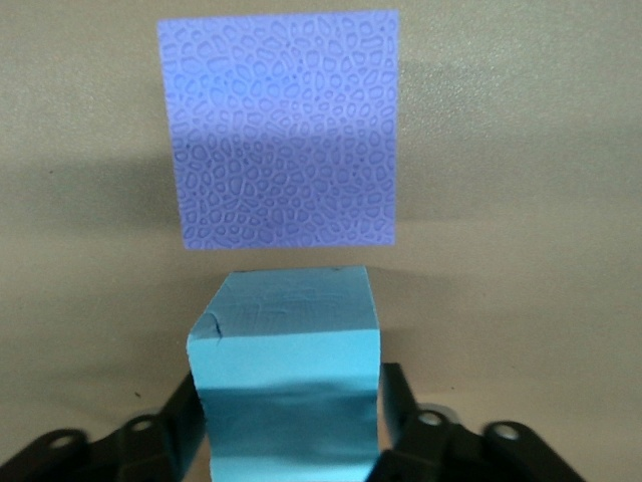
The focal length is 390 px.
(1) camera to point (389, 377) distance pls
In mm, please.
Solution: 145
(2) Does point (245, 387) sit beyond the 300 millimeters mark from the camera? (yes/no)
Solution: no
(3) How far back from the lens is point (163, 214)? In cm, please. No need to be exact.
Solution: 17
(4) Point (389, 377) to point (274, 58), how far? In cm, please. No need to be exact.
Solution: 13
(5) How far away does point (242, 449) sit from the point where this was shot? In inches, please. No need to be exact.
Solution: 5
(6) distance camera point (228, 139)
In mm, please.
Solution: 154
